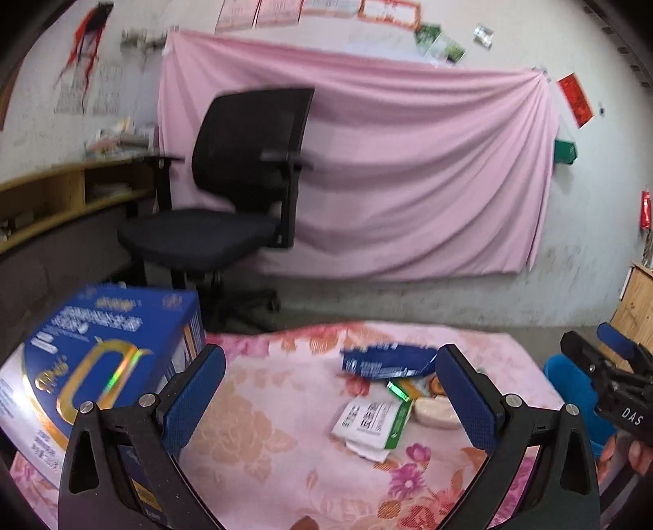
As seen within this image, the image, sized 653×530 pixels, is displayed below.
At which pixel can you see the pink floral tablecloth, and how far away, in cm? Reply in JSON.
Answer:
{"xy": [265, 460], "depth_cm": 12.9}

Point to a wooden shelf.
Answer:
(61, 196)

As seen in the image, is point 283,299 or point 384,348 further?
point 283,299

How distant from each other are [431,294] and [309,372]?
3.499ft

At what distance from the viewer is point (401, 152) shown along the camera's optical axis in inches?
33.41

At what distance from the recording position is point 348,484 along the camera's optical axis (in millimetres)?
117

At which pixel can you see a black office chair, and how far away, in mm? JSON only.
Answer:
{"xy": [236, 196], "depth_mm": 852}

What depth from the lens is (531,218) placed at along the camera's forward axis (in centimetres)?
89.2

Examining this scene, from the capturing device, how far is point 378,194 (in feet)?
3.032

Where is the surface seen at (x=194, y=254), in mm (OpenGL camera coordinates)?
(-271, 43, -459)

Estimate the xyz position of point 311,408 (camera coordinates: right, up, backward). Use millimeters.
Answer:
(-13, -106, -179)

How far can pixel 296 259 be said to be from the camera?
101.7 centimetres

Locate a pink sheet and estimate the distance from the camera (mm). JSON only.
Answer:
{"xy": [408, 163], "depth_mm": 857}

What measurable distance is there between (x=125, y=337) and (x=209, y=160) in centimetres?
86.3

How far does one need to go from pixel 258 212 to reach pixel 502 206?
1.034 meters

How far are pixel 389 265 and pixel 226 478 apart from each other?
968 mm

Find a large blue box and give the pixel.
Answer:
(102, 358)

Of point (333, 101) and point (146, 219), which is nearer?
point (146, 219)

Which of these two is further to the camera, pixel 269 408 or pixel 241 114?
pixel 241 114

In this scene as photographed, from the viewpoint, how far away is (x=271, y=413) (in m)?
0.166

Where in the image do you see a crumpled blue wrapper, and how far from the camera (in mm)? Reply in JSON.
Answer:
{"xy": [387, 361], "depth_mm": 232}

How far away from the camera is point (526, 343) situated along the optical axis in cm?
107.4

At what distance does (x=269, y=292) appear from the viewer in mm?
1121
